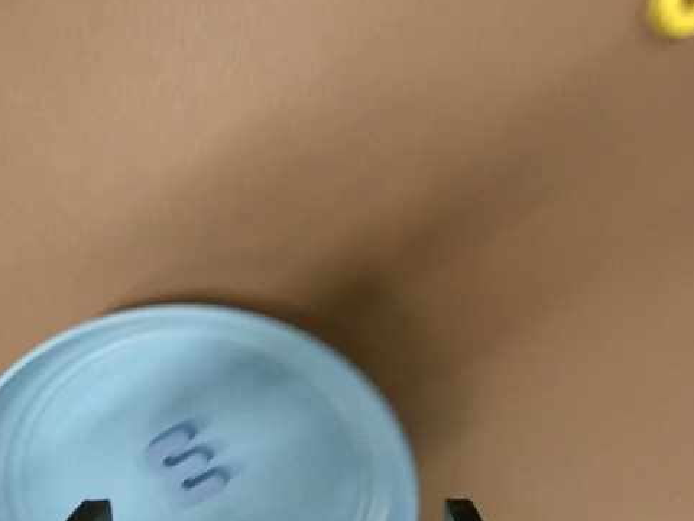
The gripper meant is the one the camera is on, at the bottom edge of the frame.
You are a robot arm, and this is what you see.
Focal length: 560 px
fingertips to the medium-blue round plate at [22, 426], forward component along the gripper's pointing direction only?
=> 72 millimetres
To grab the medium-blue round plate, do I steer left or right?
=> left
